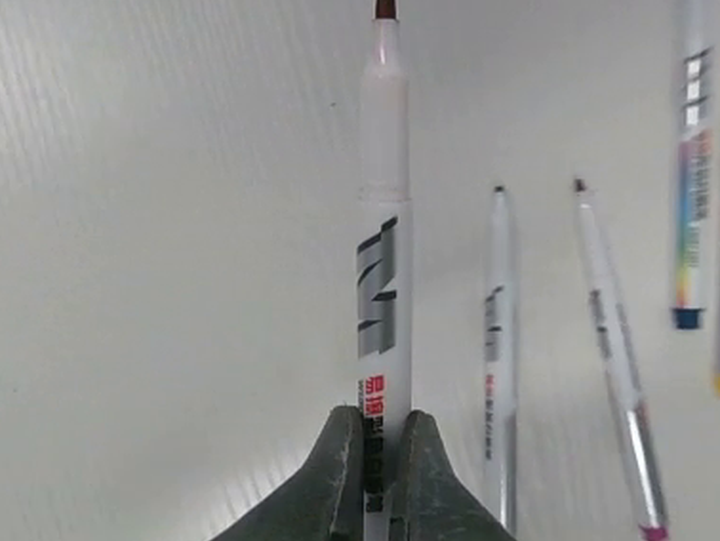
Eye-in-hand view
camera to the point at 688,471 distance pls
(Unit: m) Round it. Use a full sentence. The distance from the camera to the point at 688,471 comes out to 0.26 m.
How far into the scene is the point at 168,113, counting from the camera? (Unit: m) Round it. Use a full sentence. The point at 168,113 has a depth from the camera of 0.23 m.
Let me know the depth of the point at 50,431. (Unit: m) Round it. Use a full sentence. The camera sees the point at 50,431 at a depth of 0.24 m.
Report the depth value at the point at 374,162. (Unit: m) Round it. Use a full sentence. The point at 374,162 sits 0.13 m from the camera.
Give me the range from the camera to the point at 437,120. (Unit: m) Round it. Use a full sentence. From the viewpoint of this photo, the point at 437,120 is 0.24 m away.
